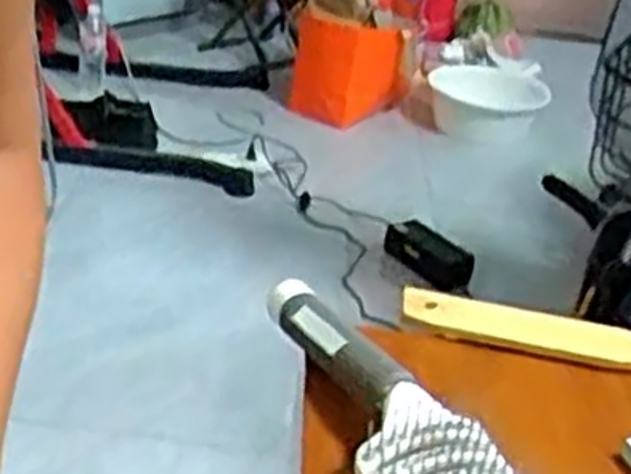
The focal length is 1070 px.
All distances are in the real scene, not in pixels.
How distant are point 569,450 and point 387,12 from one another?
7.150ft

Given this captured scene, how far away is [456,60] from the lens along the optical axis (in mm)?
2770

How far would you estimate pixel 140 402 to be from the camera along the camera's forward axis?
67.61 inches

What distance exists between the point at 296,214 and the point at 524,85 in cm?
81.6

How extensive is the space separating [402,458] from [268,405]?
1183 millimetres

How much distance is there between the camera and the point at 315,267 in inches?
80.40

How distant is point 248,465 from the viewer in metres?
1.522

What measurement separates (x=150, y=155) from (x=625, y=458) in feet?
6.453

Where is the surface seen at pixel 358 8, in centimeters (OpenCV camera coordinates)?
(10.2, -54.7, 257.3)

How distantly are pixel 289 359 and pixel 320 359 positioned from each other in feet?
3.981

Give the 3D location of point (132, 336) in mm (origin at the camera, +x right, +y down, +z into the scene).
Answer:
(-335, 182, 1931)

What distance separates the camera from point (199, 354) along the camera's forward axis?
184.5 cm

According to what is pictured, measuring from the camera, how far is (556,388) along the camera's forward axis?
22.68 inches

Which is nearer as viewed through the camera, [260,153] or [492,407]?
[492,407]

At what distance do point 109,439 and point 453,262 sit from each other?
75.8 cm

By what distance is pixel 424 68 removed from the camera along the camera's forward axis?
2.713 metres

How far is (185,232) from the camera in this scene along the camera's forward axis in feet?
7.191

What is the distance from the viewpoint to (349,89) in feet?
8.304

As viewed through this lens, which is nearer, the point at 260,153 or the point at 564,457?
the point at 564,457

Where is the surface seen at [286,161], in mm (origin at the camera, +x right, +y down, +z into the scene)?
(-65, -167, 2364)
